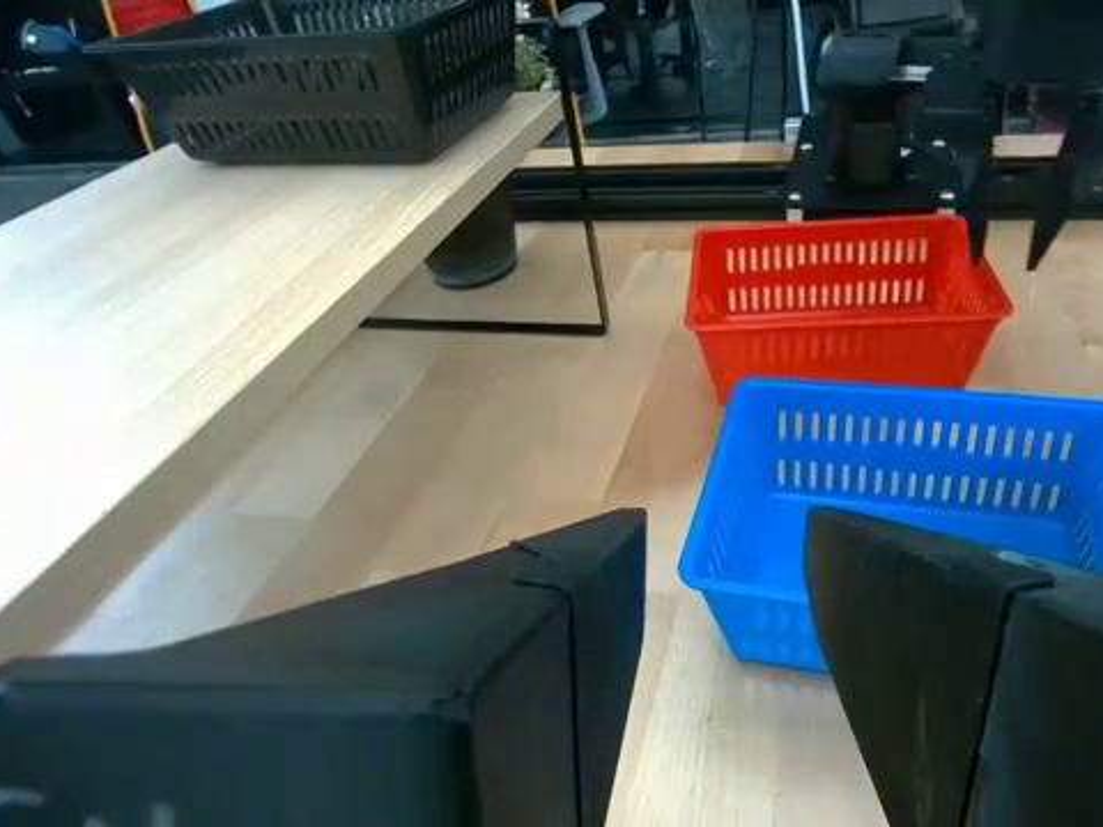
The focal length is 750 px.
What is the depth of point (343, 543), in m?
0.356
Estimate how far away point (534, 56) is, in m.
0.444
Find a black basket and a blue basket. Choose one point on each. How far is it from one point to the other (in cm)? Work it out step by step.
Black basket: pixel (292, 81), depth ≈ 30.7 cm
Blue basket: pixel (1003, 469), depth ≈ 30.9 cm
Offset in the image plane ≈ 33.7 cm
Depth offset = 30.9 - 30.7 = 0.2 cm
Distance = sqrt(offset in the image plane^2 + depth offset^2) = sqrt(33.7^2 + 0.2^2) = 33.7 cm
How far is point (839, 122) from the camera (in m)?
0.536
